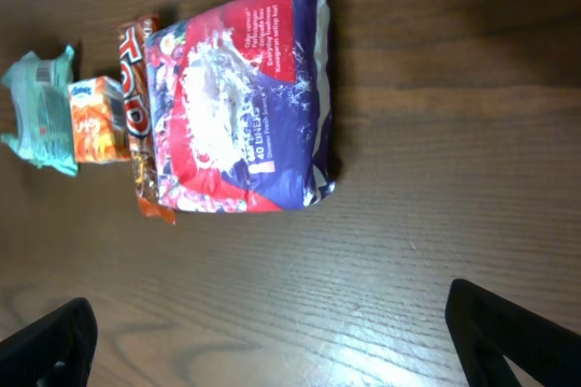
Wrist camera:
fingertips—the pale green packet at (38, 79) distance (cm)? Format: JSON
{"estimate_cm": 34.5}

